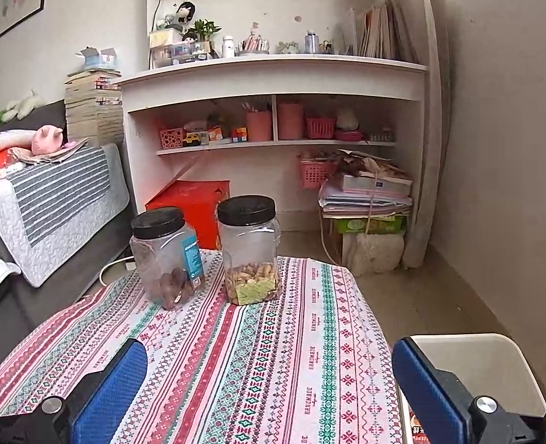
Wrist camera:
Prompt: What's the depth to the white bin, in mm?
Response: I'd estimate 381 millimeters.

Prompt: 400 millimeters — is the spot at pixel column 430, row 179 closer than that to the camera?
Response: Nope.

